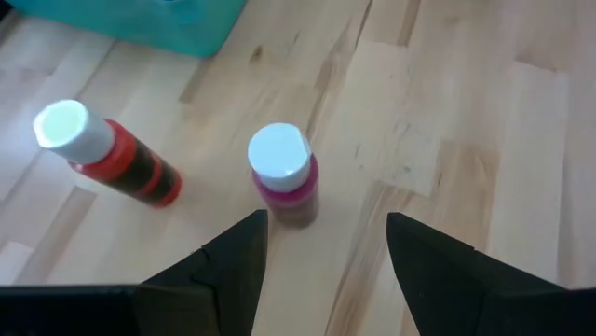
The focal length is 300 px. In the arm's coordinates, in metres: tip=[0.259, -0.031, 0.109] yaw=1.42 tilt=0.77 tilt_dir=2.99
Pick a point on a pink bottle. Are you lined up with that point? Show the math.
Pink bottle: at (282, 160)
Going straight down, the gripper lands at: (317, 262)
Error right in the picture ≈ -0.018 m
Error up in the picture ≈ 0.029 m
Picture right, in the arm's axes = (cos(yaw), sin(yaw)) = (cos(1.42), sin(1.42)) = (0.150, 0.989)
Picture up, in the arm's axes = (-sin(yaw), cos(yaw)) = (-0.989, 0.150)
Move = error right · picture right + error up · picture up = -0.018 · (0.150, 0.989) + 0.029 · (-0.989, 0.150) = (-0.031, -0.013) m
Target = tip + move = (0.259, -0.031) + (-0.031, -0.013) = (0.228, -0.044) m
Distance to move = √((-0.031)² + (-0.013)²) = 0.034 m
Lined up (within 0.02 m)? 0.034 ≥ 0.02, so no
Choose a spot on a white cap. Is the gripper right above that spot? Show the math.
White cap: at (73, 133)
Going straight down, the gripper lands at: (317, 262)
Error right in the picture ≈ -0.117 m
Error up in the picture ≈ 0.045 m
Picture right, in the arm's axes = (cos(yaw), sin(yaw)) = (cos(1.42), sin(1.42)) = (0.150, 0.989)
Picture up, in the arm's axes = (-sin(yaw), cos(yaw)) = (-0.989, 0.150)
Move = error right · picture right + error up · picture up = -0.117 · (0.150, 0.989) + 0.045 · (-0.989, 0.150) = (-0.062, -0.109) m
Target = tip + move = (0.259, -0.031) + (-0.062, -0.109) = (0.197, -0.140) m
Distance to move = √((-0.062)² + (-0.109)²) = 0.125 m
Lined up (within 0.02 m)? 0.125 ≥ 0.02, so no
